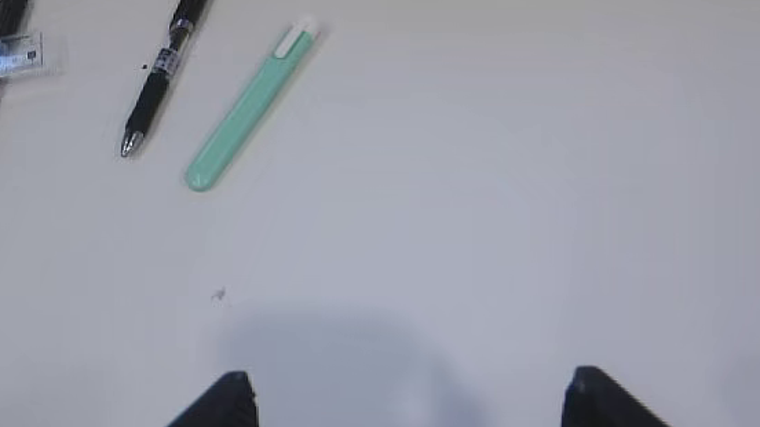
Estimate the left/right move needed to align the gripper with the mint-green pen seen at column 211, row 163.
100 mm left
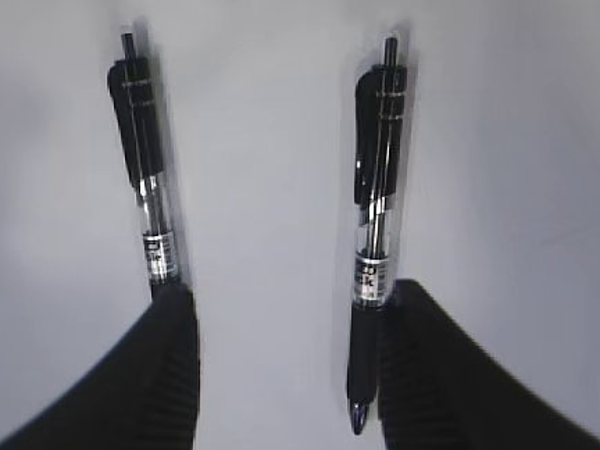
Estimate the left/right move needed to align the gripper with the pen seen at column 378, row 89.
32 mm right
